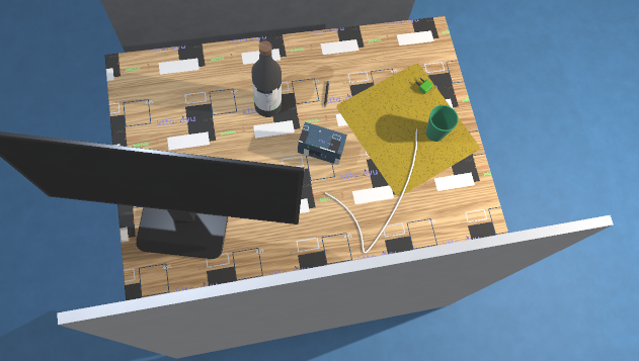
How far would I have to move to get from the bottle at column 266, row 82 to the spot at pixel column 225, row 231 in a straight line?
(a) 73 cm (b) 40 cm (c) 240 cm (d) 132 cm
b
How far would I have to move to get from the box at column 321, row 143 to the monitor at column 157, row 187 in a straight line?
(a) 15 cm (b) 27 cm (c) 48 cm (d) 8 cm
c
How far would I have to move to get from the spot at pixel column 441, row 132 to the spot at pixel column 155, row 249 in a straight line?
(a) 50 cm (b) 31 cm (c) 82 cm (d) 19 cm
c
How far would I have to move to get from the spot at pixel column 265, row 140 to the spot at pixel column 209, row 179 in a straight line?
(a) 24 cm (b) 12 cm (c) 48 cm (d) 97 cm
c
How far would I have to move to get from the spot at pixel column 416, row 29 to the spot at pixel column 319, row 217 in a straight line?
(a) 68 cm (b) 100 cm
a
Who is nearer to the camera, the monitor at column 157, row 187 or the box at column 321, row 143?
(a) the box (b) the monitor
b
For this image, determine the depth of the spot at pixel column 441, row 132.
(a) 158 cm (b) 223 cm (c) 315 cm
a
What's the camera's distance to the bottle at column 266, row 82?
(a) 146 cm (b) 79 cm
a
